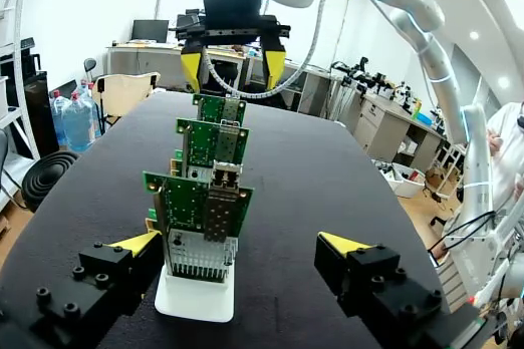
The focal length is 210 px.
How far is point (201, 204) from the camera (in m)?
0.13
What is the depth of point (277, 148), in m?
0.48
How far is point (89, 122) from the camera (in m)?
1.41
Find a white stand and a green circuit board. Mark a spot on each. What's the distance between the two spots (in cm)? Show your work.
White stand: at (181, 298), depth: about 17.4 cm
Green circuit board: at (210, 142), depth: about 18.8 cm
Gap in the image plane: about 15.9 cm
Depth gap = 18.8 - 17.4 = 1.4 cm
Straight-line distance = sqrt(gap in the image plane^2 + depth gap^2) = sqrt(15.9^2 + 1.4^2) = 16.0 cm
